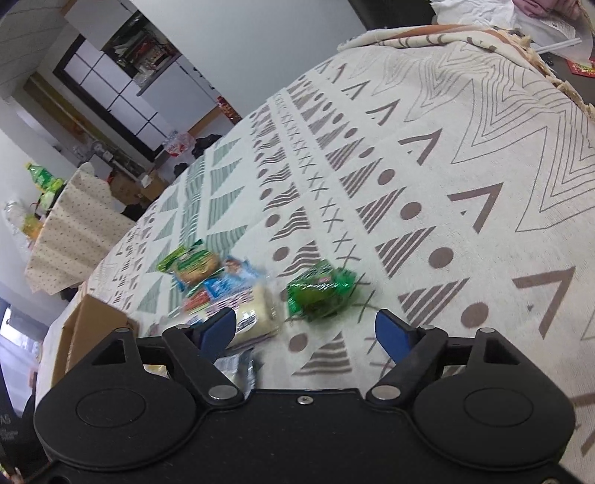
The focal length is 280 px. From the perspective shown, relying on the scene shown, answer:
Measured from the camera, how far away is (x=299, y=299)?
0.171 meters

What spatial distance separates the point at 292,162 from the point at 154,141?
3299mm

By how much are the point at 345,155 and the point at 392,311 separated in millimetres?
172

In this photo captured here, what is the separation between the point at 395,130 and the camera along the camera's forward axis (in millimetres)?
249

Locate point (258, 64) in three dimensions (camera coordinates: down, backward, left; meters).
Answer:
(-0.920, -1.190, 0.240)

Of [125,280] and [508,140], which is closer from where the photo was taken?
[508,140]

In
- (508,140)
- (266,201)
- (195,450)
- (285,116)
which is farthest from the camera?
(285,116)

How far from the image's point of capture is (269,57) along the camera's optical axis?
3.850 ft

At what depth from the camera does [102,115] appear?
7.633ft

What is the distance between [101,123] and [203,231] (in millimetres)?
3334

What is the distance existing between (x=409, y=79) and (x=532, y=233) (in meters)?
0.224

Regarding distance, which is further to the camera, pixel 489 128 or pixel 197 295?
pixel 197 295

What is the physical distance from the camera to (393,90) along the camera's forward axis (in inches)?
10.95

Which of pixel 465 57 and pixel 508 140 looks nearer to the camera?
pixel 508 140

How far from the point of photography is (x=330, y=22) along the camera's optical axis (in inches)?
42.53

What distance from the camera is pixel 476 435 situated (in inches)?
1.43

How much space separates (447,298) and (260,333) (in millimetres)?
136

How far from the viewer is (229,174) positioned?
422 millimetres

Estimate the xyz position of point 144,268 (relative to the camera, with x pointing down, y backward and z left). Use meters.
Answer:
(0.045, -0.446, 0.293)

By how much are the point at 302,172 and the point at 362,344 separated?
0.665ft

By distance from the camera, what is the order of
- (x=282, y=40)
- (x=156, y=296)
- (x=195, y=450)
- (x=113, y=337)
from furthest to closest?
1. (x=282, y=40)
2. (x=156, y=296)
3. (x=113, y=337)
4. (x=195, y=450)

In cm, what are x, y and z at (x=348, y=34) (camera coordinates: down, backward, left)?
(-110.7, -113.9, -22.7)

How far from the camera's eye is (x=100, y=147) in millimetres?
2369
